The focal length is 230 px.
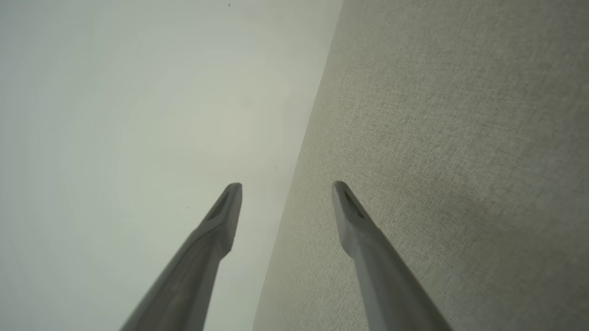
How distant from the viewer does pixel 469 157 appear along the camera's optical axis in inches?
4.69

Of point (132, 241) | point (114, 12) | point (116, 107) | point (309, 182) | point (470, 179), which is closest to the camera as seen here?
point (470, 179)

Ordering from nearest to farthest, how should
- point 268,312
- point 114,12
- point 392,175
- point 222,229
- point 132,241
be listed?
point 222,229 → point 392,175 → point 268,312 → point 114,12 → point 132,241

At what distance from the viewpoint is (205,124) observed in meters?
0.58

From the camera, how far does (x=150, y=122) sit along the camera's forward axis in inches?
21.96

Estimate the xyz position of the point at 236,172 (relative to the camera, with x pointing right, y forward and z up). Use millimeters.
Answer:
(-160, 651, -21)

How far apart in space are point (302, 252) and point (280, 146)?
391 mm

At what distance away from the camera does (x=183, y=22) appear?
0.48 meters

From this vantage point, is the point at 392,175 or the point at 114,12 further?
the point at 114,12

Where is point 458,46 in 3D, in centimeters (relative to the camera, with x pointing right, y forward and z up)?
(10.3, 13.3, 7.3)

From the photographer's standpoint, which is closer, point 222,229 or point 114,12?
point 222,229

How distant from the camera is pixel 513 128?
102 mm

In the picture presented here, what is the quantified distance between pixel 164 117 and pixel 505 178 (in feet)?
2.08

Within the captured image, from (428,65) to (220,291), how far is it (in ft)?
3.09

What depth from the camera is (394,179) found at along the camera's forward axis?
16.5 cm

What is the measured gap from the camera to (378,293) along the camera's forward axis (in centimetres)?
6.1

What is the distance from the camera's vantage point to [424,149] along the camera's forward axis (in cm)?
14.6

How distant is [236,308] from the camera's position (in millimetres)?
896

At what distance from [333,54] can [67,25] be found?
57.2cm

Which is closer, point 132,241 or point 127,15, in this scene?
point 127,15

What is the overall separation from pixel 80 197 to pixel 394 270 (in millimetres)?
835

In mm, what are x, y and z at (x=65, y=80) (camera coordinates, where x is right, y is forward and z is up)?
(-523, 495, 197)

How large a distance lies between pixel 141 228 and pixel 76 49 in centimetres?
49.6
